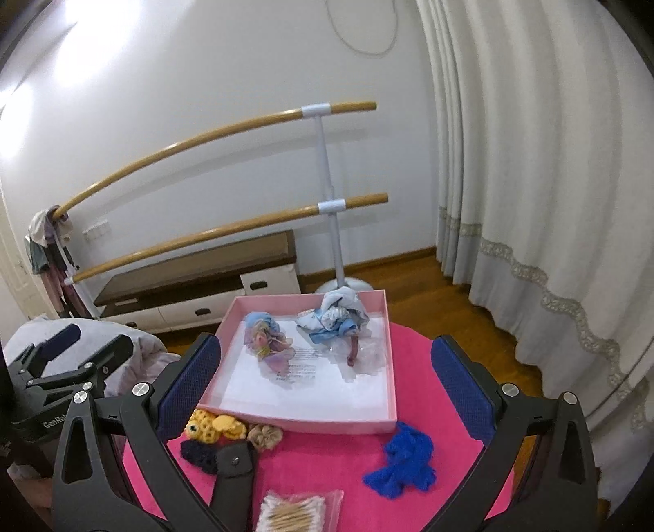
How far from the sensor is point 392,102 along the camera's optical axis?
47.26 inches

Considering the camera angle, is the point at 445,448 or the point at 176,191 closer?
the point at 445,448

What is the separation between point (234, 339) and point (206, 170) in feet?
3.81

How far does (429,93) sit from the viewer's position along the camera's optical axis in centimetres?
117.6

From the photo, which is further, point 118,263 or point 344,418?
point 118,263

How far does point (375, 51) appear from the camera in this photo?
102.0 centimetres

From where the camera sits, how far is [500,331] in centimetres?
107.8

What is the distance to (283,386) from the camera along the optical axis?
33.9 centimetres

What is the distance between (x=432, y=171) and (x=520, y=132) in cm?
79.0

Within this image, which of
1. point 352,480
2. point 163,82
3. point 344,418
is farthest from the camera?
point 163,82

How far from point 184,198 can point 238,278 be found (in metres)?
0.59

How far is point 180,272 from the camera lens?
1277 millimetres

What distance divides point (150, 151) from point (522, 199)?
6.150 ft

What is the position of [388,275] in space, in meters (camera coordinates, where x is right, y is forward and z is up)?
(0.435, 1.664, -0.077)

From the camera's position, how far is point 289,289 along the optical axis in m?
1.33

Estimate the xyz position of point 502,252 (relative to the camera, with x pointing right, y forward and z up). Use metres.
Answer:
(0.849, 0.986, 0.056)

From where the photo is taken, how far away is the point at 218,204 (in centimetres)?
135.8

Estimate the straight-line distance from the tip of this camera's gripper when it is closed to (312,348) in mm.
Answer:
286

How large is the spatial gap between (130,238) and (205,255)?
2.011 feet

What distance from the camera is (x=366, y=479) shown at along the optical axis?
0.20 m

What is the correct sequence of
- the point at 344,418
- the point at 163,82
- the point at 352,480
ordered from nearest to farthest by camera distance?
the point at 352,480 < the point at 344,418 < the point at 163,82

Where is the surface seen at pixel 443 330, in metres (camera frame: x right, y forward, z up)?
(0.627, 1.191, -0.348)

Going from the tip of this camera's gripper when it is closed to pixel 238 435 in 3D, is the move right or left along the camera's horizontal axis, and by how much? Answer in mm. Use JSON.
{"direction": "left", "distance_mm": 109}

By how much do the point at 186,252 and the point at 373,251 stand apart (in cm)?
125.2

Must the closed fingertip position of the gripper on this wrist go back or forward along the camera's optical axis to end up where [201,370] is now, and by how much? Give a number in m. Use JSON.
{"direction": "back", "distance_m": 0.042}

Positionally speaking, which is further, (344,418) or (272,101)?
(272,101)

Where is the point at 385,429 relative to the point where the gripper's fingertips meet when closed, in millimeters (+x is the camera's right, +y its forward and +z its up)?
(71, 117, -159)
